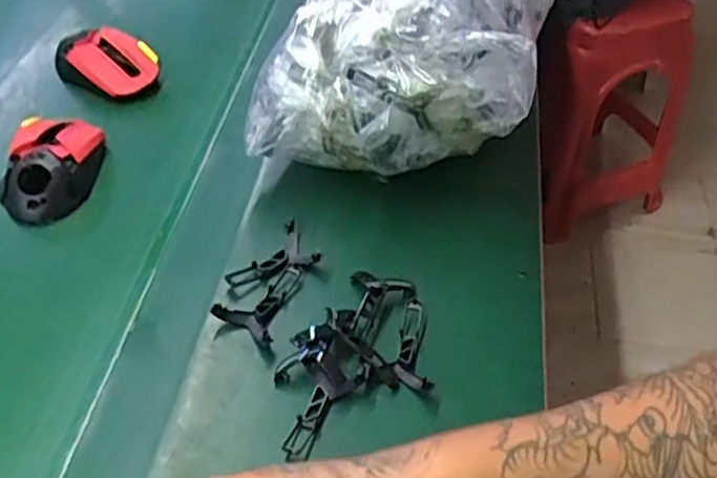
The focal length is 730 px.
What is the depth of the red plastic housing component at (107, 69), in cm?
70.2
